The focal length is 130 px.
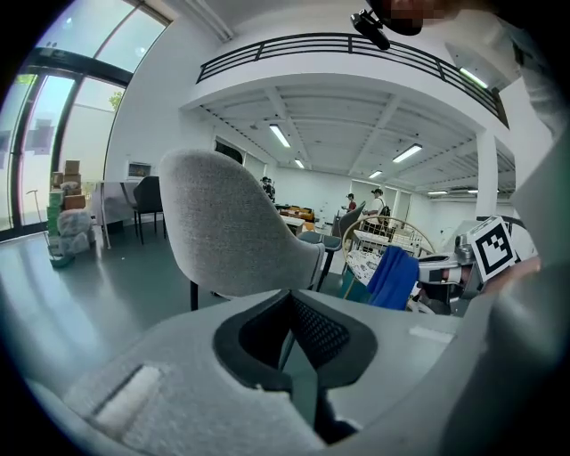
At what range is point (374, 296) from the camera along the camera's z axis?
0.208 metres

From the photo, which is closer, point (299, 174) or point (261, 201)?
point (261, 201)

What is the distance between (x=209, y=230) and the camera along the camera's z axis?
0.622 feet

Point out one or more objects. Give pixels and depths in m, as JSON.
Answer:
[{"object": "cloth", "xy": [394, 275], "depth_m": 0.190}]

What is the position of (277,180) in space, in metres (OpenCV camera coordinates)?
(-0.357, -1.655, 4.832)

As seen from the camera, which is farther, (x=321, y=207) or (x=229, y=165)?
(x=321, y=207)

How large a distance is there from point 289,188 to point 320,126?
247.1cm

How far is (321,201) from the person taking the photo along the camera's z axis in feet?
15.469

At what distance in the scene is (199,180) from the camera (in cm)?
16.3

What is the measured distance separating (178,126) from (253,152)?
2.849 meters

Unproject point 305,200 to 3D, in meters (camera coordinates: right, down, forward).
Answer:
(0.683, -0.876, 4.799)

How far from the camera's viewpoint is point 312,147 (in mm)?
3967

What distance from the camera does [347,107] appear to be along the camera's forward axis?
177.7cm

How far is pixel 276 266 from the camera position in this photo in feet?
0.777

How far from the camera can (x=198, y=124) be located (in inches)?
89.96

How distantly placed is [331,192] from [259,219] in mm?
4850

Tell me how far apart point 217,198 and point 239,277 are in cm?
14.3

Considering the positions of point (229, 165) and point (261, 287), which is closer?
point (229, 165)
